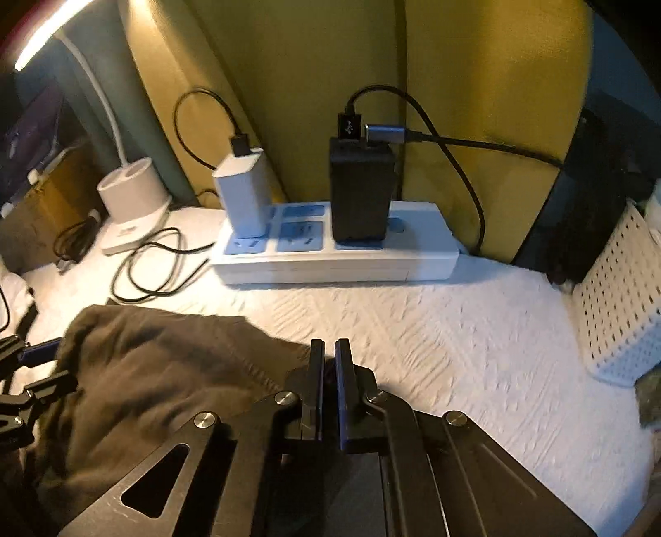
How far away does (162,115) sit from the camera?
6.59 inches

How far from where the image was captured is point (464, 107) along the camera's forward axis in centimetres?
11.2

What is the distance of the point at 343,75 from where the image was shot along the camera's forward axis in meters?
0.126

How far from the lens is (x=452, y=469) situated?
0.160 feet

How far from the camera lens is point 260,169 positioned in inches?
6.35

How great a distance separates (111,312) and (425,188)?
267 mm

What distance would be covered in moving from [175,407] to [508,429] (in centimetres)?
19.4

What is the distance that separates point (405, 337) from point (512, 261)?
131 millimetres

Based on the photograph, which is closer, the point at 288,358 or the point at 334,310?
the point at 288,358

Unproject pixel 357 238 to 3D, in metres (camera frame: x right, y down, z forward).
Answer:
(0.020, -0.030, 0.171)

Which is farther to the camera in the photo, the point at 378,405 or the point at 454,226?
the point at 454,226

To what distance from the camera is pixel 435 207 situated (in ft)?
0.636

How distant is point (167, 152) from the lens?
21.4 cm

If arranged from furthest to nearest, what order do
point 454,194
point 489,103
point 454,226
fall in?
1. point 454,226
2. point 454,194
3. point 489,103

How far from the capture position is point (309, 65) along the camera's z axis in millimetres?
121

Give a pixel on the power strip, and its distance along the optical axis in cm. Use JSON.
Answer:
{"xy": [334, 252], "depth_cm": 17.1}

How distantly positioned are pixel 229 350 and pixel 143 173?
241mm

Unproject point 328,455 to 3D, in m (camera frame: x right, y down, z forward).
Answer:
(0.000, 0.090, 0.111)
